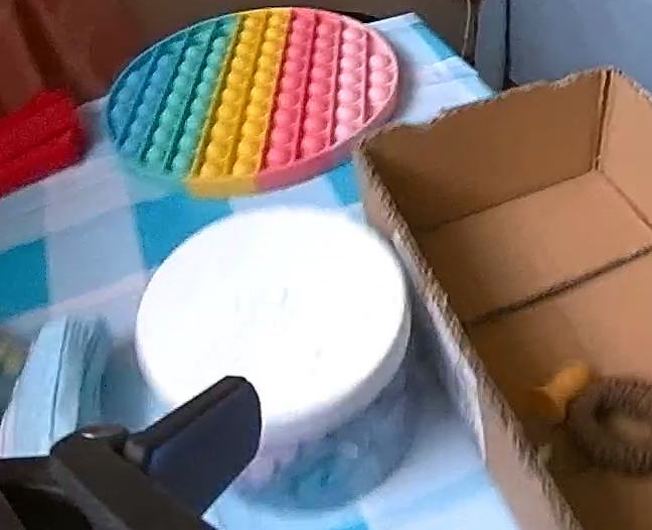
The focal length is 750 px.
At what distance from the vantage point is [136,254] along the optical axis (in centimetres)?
39.9

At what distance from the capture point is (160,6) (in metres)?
1.152

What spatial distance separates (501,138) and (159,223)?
19.2 centimetres

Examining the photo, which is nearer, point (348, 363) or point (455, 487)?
point (348, 363)

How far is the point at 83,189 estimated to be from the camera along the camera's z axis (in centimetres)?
44.4

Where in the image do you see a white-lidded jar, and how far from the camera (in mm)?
(273, 307), 264 mm

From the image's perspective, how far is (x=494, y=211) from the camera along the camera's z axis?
0.372m

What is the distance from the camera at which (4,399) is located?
341 mm

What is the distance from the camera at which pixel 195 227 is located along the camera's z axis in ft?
1.335

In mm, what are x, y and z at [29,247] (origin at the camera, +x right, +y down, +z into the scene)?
(-174, -7, 414)

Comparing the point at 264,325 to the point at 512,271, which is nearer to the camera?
the point at 264,325

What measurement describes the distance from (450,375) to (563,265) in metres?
0.098

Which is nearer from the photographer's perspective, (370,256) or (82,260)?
(370,256)

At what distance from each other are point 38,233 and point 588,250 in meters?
0.306

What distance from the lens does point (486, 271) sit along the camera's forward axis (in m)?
0.346

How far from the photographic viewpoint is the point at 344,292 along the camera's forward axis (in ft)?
0.868

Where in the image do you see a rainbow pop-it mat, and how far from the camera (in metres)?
(253,101), 0.464 metres

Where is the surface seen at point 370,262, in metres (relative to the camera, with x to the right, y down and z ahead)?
(0.016, -0.001, 0.271)

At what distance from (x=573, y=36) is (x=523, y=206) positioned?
0.664 metres
